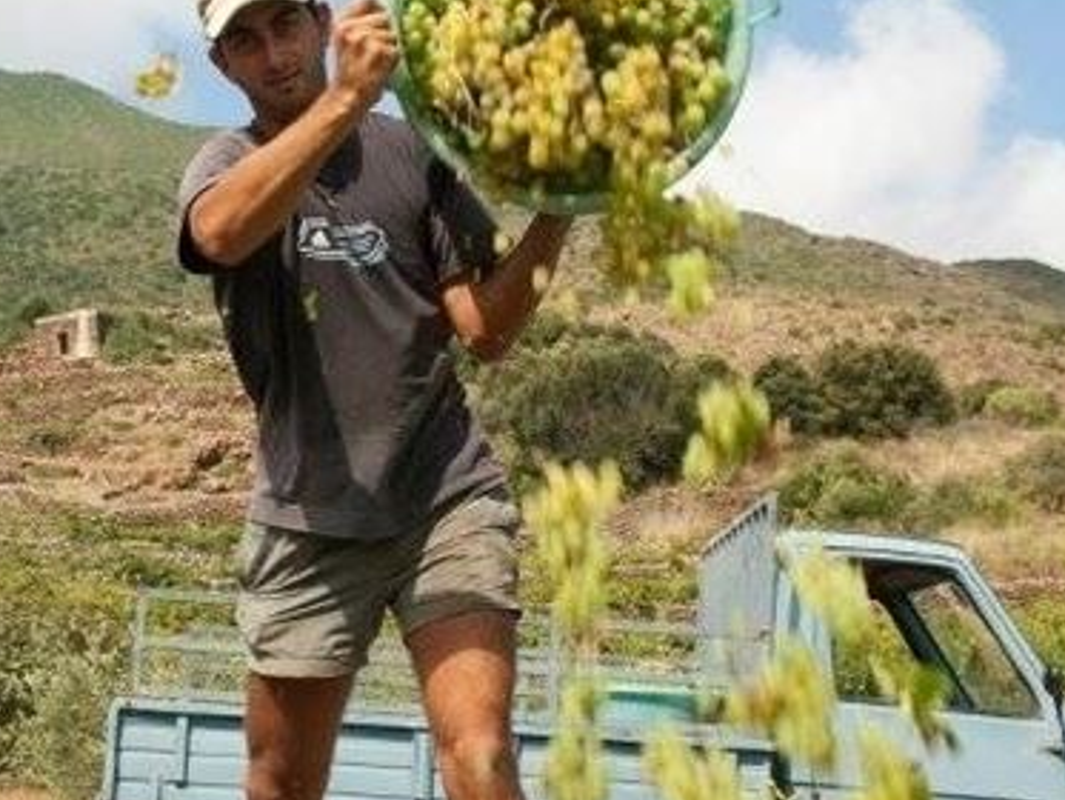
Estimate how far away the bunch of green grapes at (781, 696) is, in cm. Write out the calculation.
Edges: (796, 638), (796, 763)
Physical size ≈ 20.9 cm
Size in pixels = 763 - 638 = 125 px
Focal length ≈ 2310 px
Depth = focal length * physical size / size in pixels = 2310 * 20.9 / 125 = 386.2 cm
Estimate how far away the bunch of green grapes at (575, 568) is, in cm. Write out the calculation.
Edges: (602, 461), (577, 654)
Physical size ≈ 32.5 cm
Size in pixels = sqrt((602 - 577)^2 + (654 - 461)^2) = 195 px
Depth = focal length * physical size / size in pixels = 2310 * 32.5 / 195 = 385.0 cm
